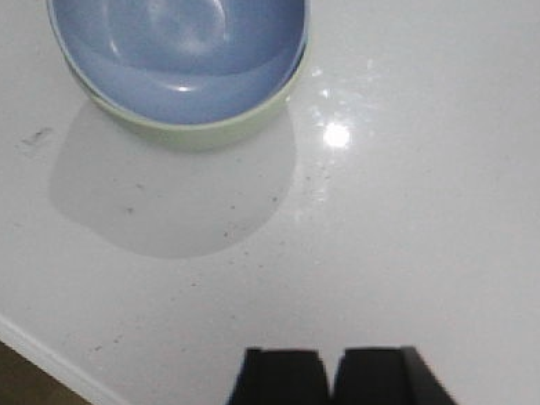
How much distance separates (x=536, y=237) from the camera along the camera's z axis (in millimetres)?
386

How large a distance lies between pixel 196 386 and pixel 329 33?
0.795 ft

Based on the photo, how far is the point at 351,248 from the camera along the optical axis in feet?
1.257

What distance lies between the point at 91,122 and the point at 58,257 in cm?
8.8

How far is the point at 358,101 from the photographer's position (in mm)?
428

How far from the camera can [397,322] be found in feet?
1.194

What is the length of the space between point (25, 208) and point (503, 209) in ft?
0.901

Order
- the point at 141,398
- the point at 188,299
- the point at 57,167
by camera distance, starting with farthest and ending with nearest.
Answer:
the point at 57,167 > the point at 188,299 > the point at 141,398

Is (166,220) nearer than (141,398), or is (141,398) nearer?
(141,398)

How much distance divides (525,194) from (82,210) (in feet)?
0.849

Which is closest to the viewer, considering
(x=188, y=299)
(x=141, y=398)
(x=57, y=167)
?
(x=141, y=398)

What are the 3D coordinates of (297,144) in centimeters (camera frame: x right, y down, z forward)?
(1.7, -3.5, 41.4)

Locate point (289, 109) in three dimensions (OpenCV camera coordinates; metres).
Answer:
(0.012, -0.058, 0.426)

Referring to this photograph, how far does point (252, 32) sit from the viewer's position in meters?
0.417

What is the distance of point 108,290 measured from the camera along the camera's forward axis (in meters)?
0.372

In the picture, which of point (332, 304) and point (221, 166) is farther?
point (221, 166)

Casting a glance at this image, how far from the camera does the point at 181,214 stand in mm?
392

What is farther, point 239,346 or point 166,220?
point 166,220

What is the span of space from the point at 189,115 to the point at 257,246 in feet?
0.291

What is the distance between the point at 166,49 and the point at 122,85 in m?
0.039

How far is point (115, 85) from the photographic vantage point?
39.3 cm

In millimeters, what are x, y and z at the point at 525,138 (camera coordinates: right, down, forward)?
(159, -40, 416)

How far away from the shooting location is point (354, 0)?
46.5cm
